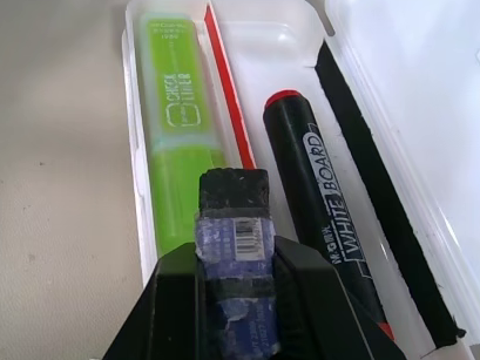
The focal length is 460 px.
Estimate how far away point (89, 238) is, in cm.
14.9
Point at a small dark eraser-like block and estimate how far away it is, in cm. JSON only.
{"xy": [227, 188], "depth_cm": 9.5}
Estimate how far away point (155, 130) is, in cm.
15.8
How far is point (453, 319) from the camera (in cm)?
13.1
